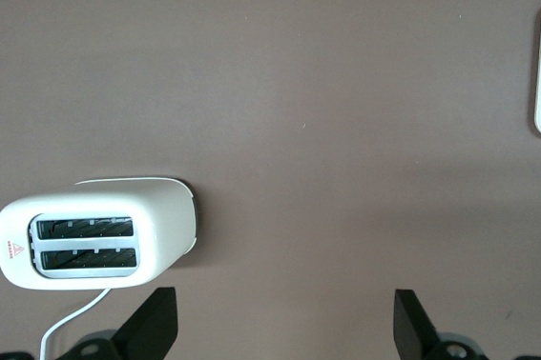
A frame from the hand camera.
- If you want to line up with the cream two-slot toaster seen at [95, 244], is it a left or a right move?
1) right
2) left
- 2
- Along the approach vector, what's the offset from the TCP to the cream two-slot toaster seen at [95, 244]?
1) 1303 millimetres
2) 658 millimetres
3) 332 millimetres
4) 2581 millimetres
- 3
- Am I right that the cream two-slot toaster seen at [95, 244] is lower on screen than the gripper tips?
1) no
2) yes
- 1
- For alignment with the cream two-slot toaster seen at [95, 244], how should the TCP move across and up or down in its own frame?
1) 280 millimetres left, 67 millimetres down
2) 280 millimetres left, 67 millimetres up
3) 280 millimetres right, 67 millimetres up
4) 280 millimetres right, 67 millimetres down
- 1
